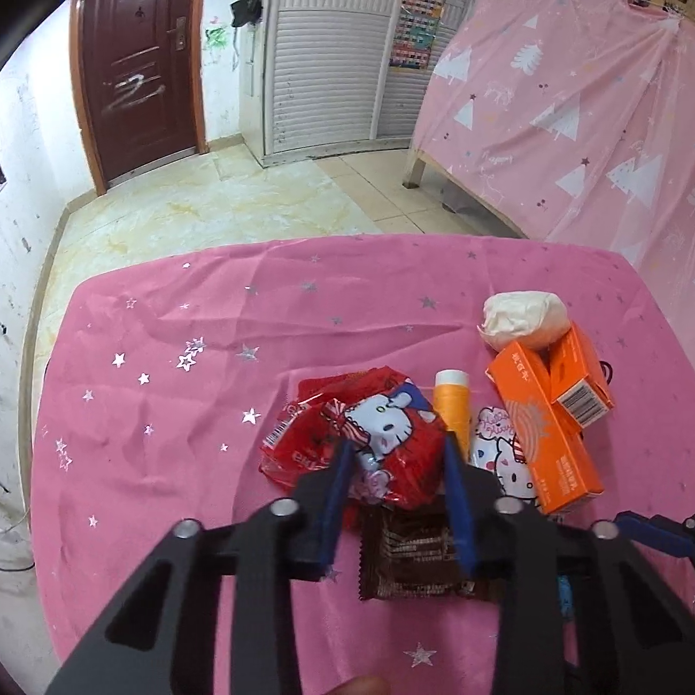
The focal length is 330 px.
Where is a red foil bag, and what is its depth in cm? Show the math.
Location: (377, 409)
Opposite edges: (280, 418), (442, 446)
Apparent size = √((442 − 280)² + (446 − 418)²) = 164 px
True size ≈ 6.2 cm
Distance = focal length × true size ÷ apparent size = 330 × 6.2 ÷ 164 = 12.5 cm
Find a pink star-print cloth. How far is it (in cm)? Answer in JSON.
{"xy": [136, 457], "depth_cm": 12.5}
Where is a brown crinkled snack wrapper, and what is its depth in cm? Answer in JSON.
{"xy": [407, 548], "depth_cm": 11.2}
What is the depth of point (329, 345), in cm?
18.3
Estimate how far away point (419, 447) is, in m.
0.112
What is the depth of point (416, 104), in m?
1.761
